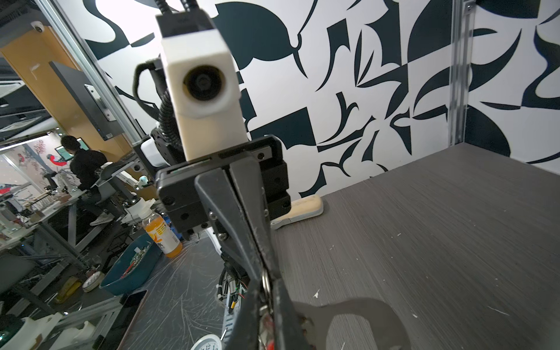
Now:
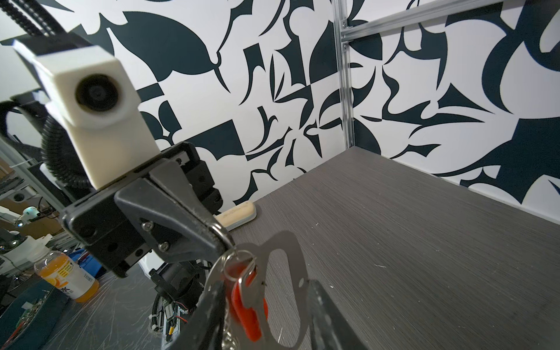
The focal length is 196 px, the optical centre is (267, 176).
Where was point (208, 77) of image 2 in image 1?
[286, 62]
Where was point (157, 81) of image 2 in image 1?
[238, 70]
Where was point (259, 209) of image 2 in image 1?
[326, 205]
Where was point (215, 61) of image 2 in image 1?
[295, 44]
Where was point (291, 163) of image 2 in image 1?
[370, 158]
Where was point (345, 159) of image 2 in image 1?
[448, 159]
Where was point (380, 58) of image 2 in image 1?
[533, 15]
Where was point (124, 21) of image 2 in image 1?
[216, 13]
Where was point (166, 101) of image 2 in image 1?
[245, 89]
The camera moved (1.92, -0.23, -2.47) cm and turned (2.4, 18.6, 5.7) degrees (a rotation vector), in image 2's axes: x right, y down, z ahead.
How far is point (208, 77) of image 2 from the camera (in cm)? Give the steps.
In image 1: (286, 62)
Lens distortion: small, but non-square pixels can throw off triangulation
Estimated depth ≈ 61.9 cm
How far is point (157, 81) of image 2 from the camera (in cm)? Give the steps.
In image 1: (238, 70)
Lens distortion: small, but non-square pixels can throw off triangulation
Estimated depth ≈ 57.2 cm
